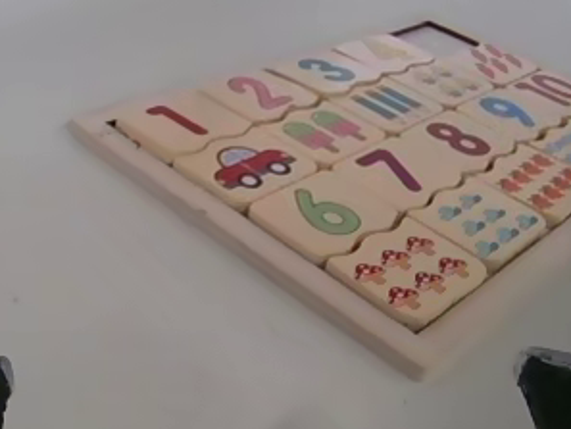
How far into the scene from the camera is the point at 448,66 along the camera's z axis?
0.309 meters

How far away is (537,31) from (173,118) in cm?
22.1

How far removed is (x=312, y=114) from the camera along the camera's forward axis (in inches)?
9.86

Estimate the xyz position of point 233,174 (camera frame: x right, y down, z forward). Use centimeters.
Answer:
(-1.5, -1.1, 21.0)

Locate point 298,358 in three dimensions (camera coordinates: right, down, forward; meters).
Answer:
(0.003, 0.031, 0.161)

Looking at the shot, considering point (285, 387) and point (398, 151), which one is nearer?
point (285, 387)

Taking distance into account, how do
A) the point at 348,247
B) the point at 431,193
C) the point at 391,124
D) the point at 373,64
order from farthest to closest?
the point at 373,64
the point at 391,124
the point at 431,193
the point at 348,247

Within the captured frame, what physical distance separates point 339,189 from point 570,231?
0.228 feet

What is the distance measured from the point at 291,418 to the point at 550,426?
2.40 inches

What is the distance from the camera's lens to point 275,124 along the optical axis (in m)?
0.241

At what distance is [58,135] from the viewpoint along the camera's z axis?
0.697 ft

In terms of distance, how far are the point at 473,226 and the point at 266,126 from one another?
2.71 inches

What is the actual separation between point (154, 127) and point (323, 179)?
0.168 feet

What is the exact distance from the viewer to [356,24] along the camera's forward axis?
0.337 m

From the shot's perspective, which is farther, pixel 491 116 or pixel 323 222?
pixel 491 116

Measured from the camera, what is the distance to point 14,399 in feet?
0.437

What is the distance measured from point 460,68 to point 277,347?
0.599 ft

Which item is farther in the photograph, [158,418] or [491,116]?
[491,116]

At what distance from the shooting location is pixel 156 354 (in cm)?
15.1

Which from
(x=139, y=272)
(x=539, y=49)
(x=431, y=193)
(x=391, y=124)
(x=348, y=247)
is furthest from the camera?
(x=539, y=49)

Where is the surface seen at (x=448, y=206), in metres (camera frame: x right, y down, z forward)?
(0.045, -0.002, 0.220)

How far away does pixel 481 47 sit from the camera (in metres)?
0.335

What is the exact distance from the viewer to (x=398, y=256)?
19.4 cm
